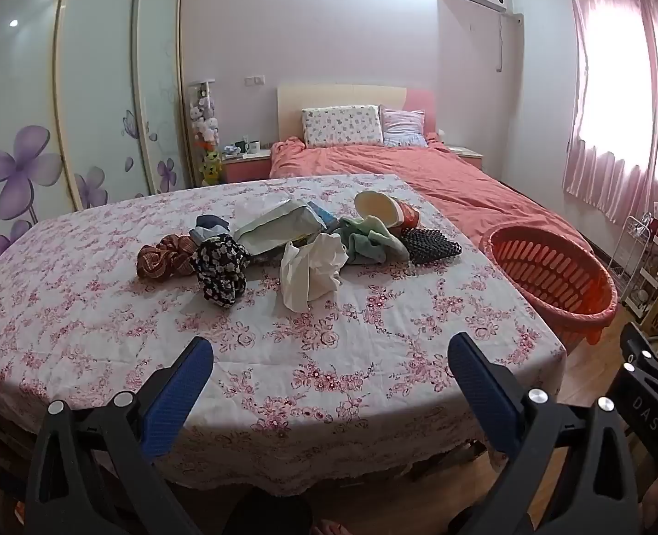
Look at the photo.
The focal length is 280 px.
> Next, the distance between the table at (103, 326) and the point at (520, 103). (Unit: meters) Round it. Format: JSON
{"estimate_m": 3.70}
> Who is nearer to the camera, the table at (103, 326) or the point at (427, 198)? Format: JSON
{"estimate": "table at (103, 326)"}
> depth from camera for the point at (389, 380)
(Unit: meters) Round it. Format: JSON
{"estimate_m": 0.21}
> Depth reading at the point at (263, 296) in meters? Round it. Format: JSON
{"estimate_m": 0.30}
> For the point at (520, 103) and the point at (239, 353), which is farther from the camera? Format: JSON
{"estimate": "point at (520, 103)"}
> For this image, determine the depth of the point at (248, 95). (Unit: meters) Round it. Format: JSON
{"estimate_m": 2.13}
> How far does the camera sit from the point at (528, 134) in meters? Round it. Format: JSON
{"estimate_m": 2.31}
